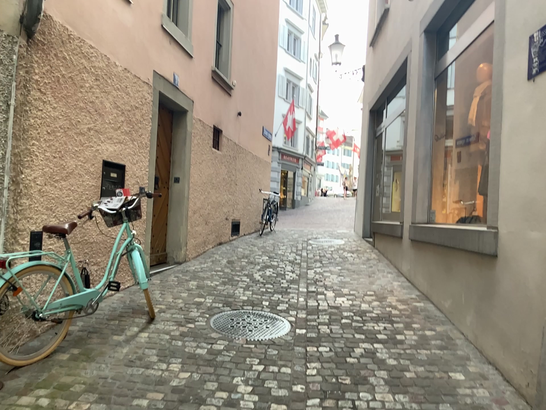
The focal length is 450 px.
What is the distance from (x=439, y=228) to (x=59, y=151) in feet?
11.3

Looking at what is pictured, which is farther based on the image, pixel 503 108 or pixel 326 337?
pixel 326 337

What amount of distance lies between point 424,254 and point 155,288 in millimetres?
2930

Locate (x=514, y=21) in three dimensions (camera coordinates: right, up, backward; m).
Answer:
(1.68, 1.26, -3.10)

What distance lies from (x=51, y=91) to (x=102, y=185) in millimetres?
992

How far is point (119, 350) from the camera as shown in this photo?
10.3 ft

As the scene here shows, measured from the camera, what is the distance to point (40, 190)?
10.8ft

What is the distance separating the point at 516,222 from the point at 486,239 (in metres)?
0.43

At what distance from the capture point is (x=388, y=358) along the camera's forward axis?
3.22 metres

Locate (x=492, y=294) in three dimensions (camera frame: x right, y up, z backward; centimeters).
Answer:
(159, -64, -323)

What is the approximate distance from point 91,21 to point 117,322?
251 cm

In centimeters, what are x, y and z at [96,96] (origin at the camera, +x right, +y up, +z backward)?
(-150, 95, -395)

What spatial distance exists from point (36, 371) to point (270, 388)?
1419 mm

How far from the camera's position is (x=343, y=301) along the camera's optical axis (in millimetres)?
4645

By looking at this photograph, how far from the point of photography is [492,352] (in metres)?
3.15

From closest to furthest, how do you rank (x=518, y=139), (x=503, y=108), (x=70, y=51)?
1. (x=518, y=139)
2. (x=503, y=108)
3. (x=70, y=51)

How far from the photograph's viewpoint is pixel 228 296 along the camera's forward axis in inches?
183

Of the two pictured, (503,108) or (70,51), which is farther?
(70,51)

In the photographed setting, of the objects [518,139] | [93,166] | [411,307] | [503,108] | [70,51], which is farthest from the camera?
[411,307]

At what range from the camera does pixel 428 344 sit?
348 centimetres

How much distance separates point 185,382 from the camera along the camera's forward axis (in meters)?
2.75

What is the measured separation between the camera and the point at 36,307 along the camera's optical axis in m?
3.00
